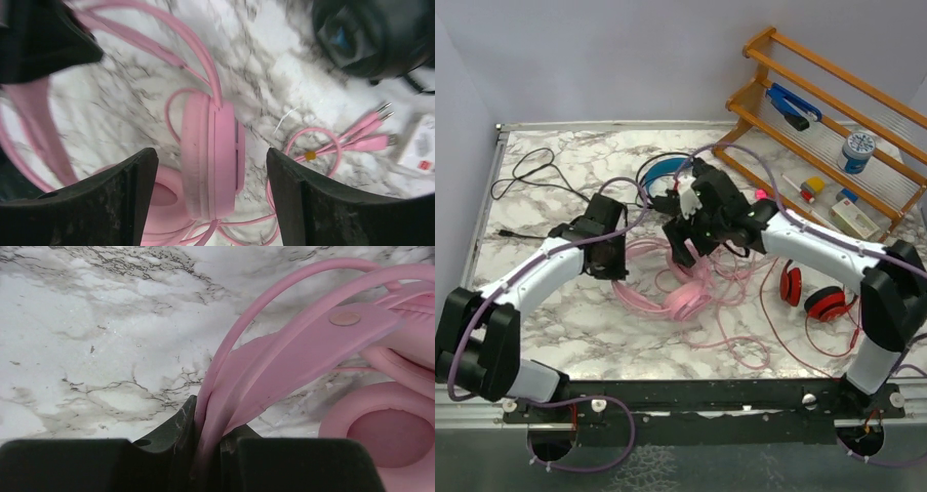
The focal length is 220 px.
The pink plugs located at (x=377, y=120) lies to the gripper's right.
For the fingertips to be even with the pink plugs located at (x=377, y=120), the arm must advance 2.7 inches.
